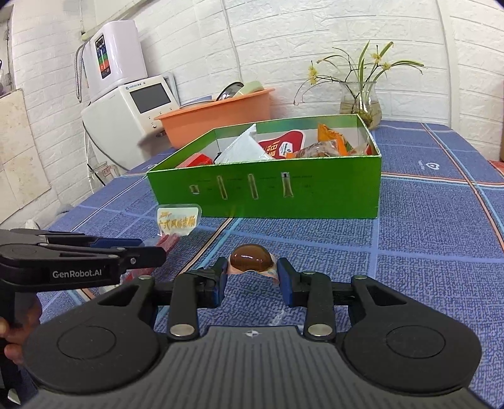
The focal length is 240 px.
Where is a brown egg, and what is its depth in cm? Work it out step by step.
Location: (245, 257)
Edges: (251, 243), (251, 270)
Size in pixels = 270 - 243 = 27 px
Physical size ≈ 1.6 cm
Distance = focal length × physical size / size in pixels = 240 × 1.6 / 27 = 14.2 cm
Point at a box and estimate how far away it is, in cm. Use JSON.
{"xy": [342, 186], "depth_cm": 21.4}
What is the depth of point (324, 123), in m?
0.377
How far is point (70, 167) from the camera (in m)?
0.877
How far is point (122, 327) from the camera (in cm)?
5.1
